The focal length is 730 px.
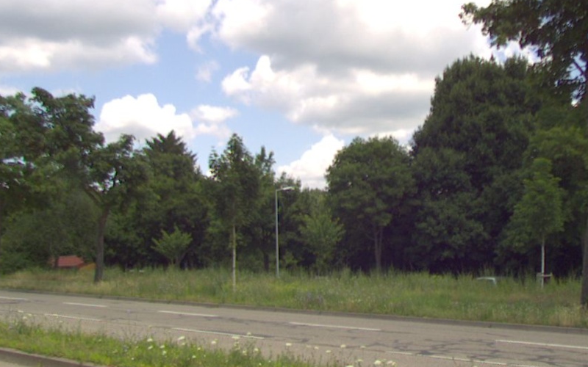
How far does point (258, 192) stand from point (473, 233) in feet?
62.4

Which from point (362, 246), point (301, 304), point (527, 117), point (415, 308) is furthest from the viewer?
point (362, 246)

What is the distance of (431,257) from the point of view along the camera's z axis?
47.2 metres

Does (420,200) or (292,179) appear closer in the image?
(420,200)

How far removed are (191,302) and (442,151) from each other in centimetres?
2328

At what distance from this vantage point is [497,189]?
42.8 m

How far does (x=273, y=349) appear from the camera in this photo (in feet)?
41.3

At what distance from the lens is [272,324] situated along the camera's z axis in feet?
63.8

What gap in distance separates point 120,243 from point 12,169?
32.5 meters

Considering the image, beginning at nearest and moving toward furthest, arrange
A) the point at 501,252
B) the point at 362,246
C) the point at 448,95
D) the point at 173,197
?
the point at 501,252 < the point at 448,95 < the point at 362,246 < the point at 173,197

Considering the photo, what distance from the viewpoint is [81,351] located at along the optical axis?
9735 millimetres

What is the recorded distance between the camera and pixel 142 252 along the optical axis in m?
68.0

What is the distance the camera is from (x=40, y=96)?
110 feet

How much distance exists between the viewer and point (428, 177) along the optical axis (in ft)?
148

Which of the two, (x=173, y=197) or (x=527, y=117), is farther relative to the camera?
(x=173, y=197)

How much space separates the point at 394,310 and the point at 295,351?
937cm

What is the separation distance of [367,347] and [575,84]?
35.3 ft

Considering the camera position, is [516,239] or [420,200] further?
[420,200]

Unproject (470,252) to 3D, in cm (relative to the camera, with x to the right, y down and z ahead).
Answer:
(1069, 404, 4374)

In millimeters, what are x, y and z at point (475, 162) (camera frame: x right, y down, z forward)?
(11270, -1256, 45190)

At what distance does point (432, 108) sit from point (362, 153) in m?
7.29

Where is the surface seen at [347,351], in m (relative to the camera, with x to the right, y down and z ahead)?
(0.92, 2.79, 12.27)

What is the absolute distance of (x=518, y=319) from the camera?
1840 cm
